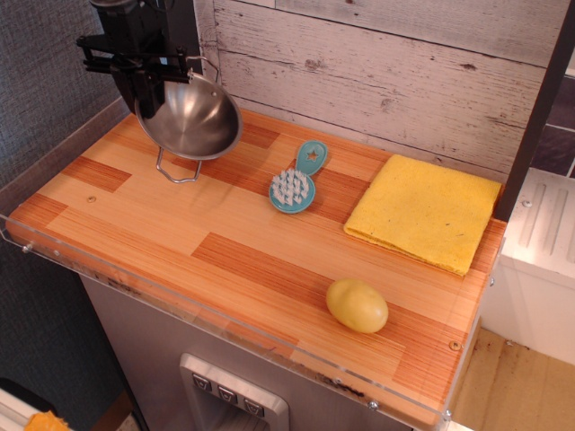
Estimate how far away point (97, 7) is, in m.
0.417
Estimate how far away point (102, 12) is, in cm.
42.9
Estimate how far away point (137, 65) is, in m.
0.471
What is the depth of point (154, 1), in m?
0.456
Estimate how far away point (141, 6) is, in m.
0.439
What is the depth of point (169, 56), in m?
0.446
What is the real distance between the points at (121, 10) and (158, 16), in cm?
4.9
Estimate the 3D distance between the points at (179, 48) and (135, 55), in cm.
3.7
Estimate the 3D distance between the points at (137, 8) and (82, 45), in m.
0.068
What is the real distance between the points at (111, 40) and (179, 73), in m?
0.059
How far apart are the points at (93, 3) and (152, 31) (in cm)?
5.6
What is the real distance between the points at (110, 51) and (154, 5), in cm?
5.3
